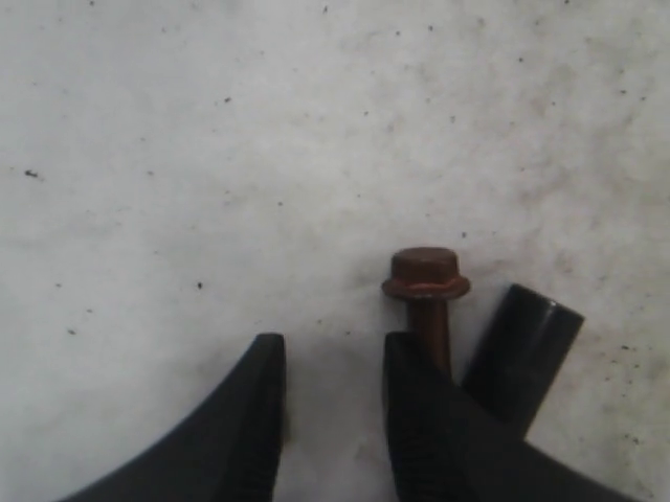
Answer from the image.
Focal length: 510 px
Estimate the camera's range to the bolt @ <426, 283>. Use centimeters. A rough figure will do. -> about 12 centimeters
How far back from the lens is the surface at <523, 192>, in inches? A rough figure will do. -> about 5 inches
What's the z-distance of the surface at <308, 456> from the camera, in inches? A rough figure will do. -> about 5 inches
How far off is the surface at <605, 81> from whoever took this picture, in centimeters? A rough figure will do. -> about 13 centimeters
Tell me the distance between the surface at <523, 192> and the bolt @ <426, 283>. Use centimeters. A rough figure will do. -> about 4 centimeters
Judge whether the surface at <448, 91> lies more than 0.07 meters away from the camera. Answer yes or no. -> yes
